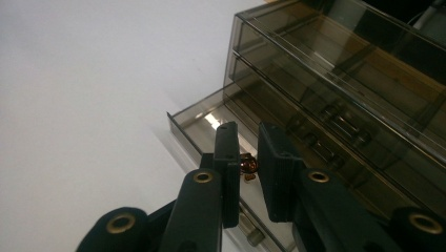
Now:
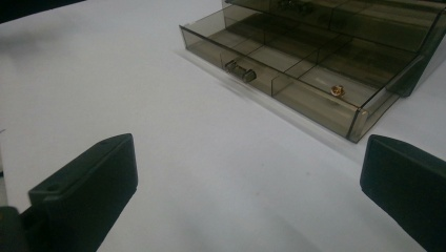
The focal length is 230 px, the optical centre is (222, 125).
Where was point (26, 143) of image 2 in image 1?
out of view
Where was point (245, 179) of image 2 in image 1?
out of view
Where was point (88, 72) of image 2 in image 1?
[30, 155]
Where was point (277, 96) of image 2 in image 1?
out of view
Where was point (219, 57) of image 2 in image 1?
hidden
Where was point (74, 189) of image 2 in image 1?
on the gripper
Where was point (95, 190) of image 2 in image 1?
on the gripper
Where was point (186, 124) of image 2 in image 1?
out of view
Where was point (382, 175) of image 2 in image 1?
on the gripper
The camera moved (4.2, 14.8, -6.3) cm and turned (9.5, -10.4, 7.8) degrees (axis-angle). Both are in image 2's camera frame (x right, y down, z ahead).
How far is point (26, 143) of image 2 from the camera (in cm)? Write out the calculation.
Same point in image 1: out of view, so can't triangulate
Depth by eye ≈ 20.2 cm
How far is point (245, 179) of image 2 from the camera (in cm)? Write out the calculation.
Same point in image 1: out of view, so can't triangulate
Depth by eye ≈ 15.3 cm
